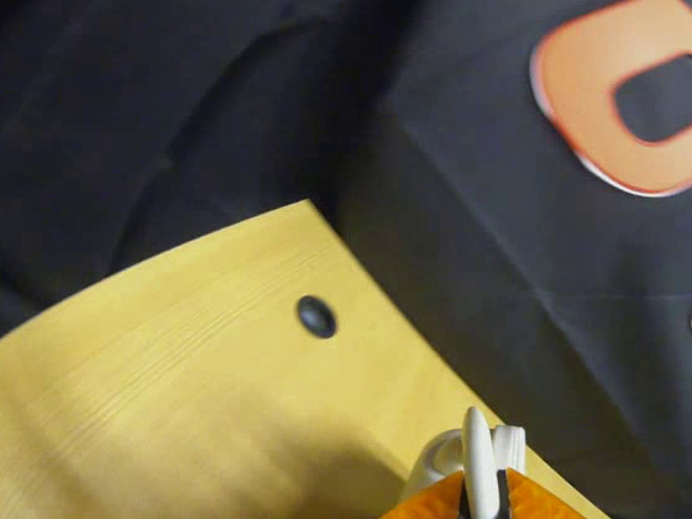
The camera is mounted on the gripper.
How far is the point at (513, 518) from where the picture was taken (millimeters)?
77

What distance separates the point at (635, 334) from the camera (millimeters)?
373

Estimate, in the real 3D scene, the distance from the point at (635, 334) to the point at (671, 305). (Unit: millimeters)
63

Estimate the camera's range to the point at (220, 261). (Unit: millimeters)
349

depth from camera for the point at (493, 218)
(Unit: millimeters)
406

Is the point at (200, 271) nearer than 100 mm to the camera or not?
No.

Say the depth of the point at (671, 305). (Unit: millimeters)
343

Let me know the depth of the point at (613, 262). (Unit: millimeters)
364

